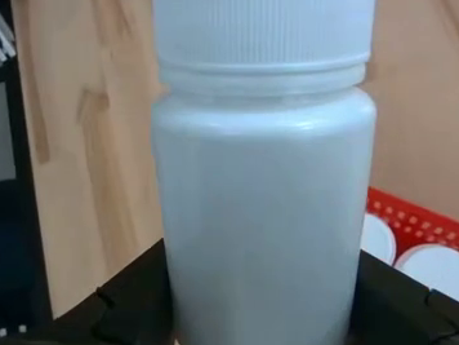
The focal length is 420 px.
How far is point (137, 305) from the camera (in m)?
0.070
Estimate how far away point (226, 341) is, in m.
0.074
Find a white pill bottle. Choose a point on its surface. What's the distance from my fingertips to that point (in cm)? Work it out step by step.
Where the fingertips would meet: at (260, 260), depth ≈ 10.9 cm
White pill bottle: at (261, 164), depth ≈ 6.1 cm
Forward = object depth - fingertip depth = 6.1 - 10.9 = -4.8 cm
Right of the fingertips ≈ -0.5 cm
Down from the fingertips ≈ -2.2 cm
Total distance = √(forward² + right² + down²) = √((-4.8)² + (-0.5)² + (-2.2)²) = 5.3 cm
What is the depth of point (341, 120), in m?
0.062
